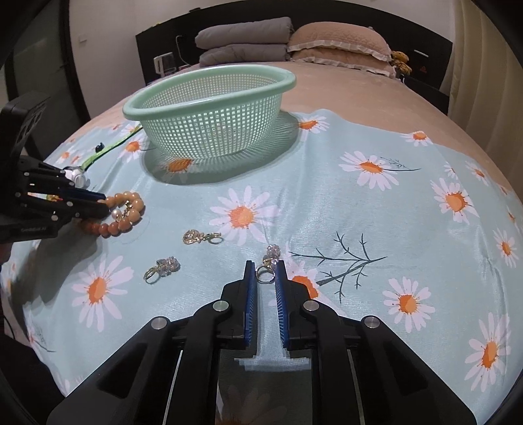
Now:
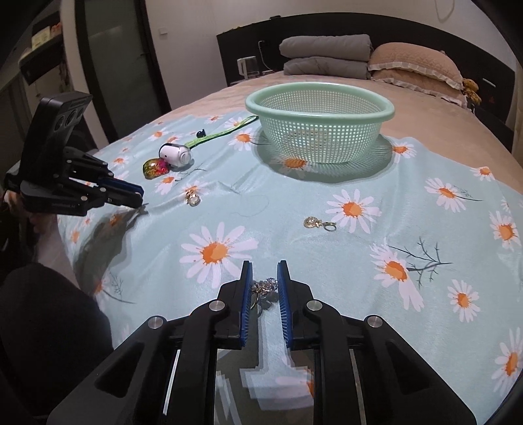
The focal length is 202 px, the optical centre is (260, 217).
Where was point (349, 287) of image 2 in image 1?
hidden
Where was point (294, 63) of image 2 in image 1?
[209, 54]
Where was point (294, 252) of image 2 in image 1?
[171, 278]
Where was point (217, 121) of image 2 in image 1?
[117, 130]
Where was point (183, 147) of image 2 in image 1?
[77, 169]
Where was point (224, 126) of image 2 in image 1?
[120, 134]
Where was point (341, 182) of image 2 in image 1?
[229, 179]
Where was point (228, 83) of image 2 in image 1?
[146, 84]
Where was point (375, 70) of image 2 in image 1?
[295, 51]
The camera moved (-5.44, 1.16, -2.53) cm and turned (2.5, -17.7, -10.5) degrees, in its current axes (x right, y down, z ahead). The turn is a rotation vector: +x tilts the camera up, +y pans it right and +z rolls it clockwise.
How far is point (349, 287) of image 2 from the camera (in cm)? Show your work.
In image 1: hidden, so can't triangulate
Depth ≈ 12.5 cm
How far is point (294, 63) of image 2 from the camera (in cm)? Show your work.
In image 1: (209, 54)
Lens distortion: too large to triangulate
Depth ≈ 108.7 cm
